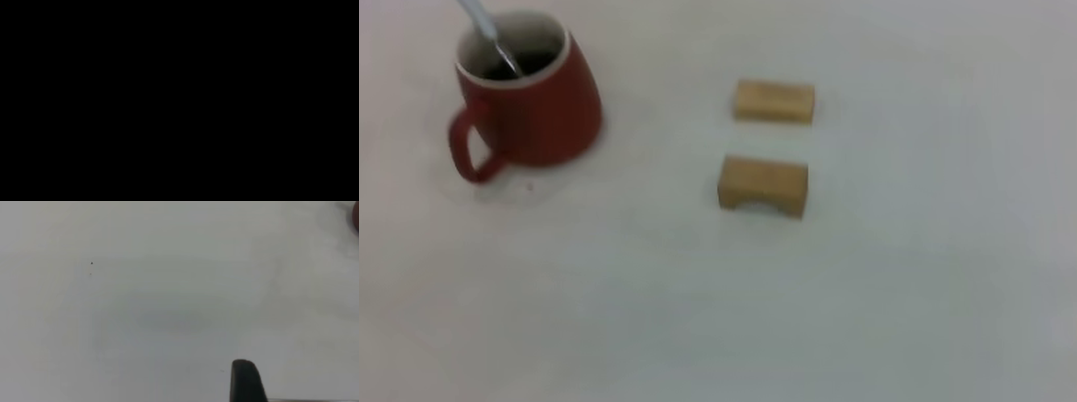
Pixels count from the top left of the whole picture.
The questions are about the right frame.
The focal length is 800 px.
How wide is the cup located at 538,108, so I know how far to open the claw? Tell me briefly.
It measures about 90 mm.

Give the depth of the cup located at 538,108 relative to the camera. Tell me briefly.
That's 551 mm.

